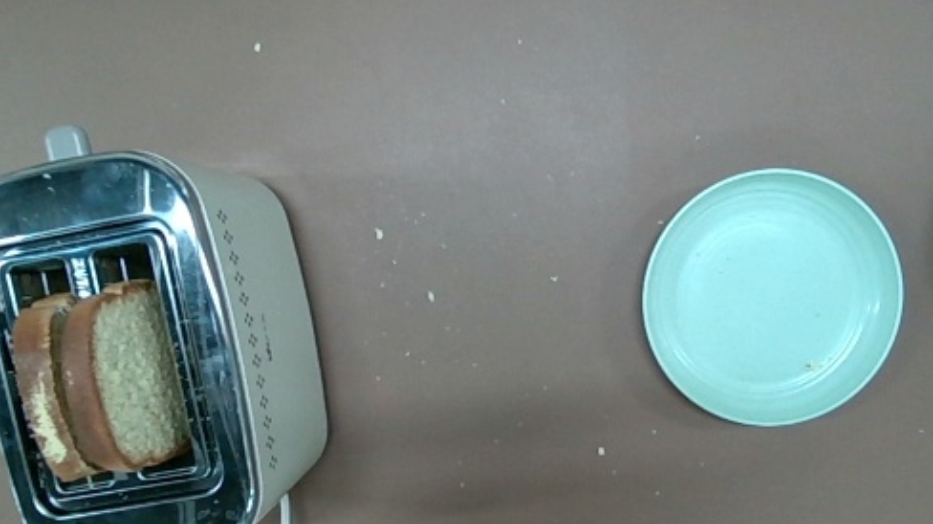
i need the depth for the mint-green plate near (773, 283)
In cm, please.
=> It's roughly 58.4 centimeters from the lens.
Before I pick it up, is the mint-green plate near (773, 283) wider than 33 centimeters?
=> no
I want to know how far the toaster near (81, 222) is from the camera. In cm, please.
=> About 42.7 centimeters from the camera.
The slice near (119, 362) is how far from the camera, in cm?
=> It's roughly 41.2 centimeters from the lens.
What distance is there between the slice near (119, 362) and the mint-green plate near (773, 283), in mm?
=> Looks like 467 millimeters.
